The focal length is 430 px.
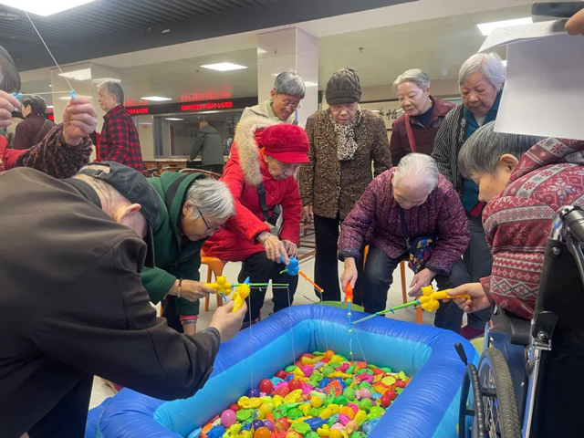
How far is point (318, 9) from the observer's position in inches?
171

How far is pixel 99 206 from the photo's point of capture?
2.96 ft

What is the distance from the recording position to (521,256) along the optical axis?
92 centimetres

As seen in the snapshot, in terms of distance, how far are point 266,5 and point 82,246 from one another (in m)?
4.64

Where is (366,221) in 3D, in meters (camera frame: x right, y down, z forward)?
(0.38, 0.01, 2.20)

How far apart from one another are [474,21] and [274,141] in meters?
4.31

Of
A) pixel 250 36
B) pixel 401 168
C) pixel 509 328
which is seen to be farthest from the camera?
pixel 250 36

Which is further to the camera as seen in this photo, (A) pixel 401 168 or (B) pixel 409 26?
(B) pixel 409 26

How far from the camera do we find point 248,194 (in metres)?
2.33

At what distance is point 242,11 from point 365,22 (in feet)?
4.73

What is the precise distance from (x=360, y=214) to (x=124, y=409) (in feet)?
4.47

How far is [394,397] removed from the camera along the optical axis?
1.80 m

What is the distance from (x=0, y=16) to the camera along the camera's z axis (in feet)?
15.8

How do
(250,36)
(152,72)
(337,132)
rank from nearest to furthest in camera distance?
(337,132) < (250,36) < (152,72)

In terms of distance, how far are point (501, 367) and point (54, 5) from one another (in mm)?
4638

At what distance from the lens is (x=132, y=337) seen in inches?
29.5

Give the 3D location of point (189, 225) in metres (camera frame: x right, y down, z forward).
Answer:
(-0.40, 0.03, 1.65)

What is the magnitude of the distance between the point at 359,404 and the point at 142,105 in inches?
556

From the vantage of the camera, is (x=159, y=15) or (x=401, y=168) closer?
(x=401, y=168)

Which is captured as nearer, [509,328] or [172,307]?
[509,328]

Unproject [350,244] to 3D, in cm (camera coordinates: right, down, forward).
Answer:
(30, 13, 216)

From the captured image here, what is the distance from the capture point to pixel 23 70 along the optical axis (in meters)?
7.21

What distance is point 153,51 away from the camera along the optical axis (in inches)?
227
